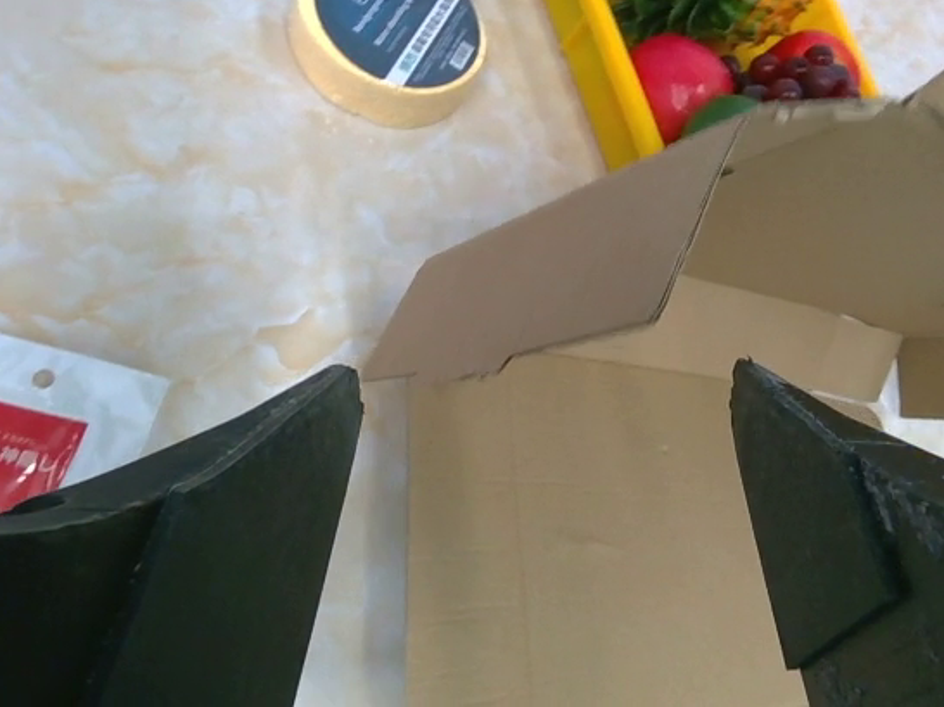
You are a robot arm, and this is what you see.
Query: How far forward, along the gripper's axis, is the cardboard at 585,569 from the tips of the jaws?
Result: 30 mm.
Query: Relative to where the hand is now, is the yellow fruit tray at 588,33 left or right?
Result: Right.
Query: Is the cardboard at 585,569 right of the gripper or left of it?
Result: Right.
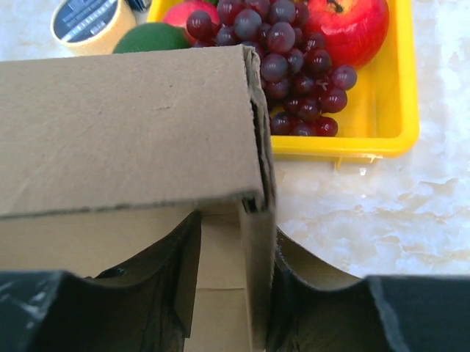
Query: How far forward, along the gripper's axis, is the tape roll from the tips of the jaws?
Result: 291 mm.
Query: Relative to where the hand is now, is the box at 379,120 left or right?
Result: Right.
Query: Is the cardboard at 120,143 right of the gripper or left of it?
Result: Left.
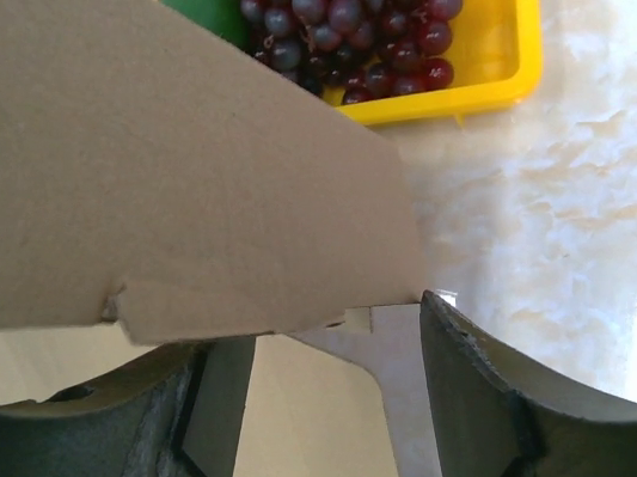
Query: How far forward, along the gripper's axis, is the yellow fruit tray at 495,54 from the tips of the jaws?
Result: 219 mm.
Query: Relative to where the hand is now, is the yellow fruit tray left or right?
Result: Right.
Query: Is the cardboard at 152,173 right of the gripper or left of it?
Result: Left.
